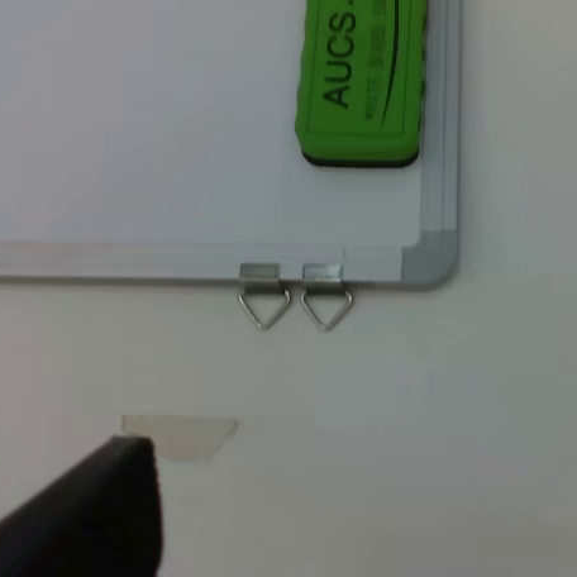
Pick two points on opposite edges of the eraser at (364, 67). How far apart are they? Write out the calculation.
Physical size ≈ 5.9 cm
Edges: (302, 64), (424, 70)
Size in the image = √((424 − 302)² + (70 − 64)²) = 122 px
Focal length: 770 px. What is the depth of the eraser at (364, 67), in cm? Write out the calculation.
Depth = focal length × physical size / size in the image = 770 × 5.9 / 122 = 37.2 cm
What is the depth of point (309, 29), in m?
0.382
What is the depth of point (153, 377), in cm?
35.6
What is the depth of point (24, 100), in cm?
39.7
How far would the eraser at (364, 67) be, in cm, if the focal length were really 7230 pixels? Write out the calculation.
Depth = focal length × physical size / size in the image = 7230 × 5.9 / 122 = 349.6 cm
